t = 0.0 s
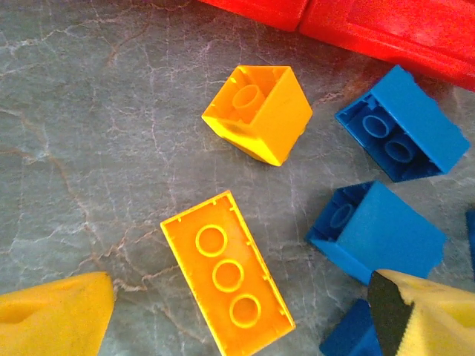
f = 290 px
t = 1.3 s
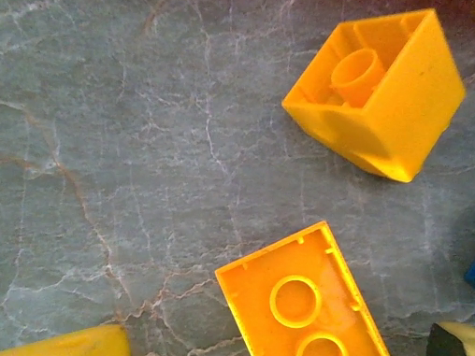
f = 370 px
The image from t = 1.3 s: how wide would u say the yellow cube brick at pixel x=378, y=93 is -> 1.7 in, roughly.
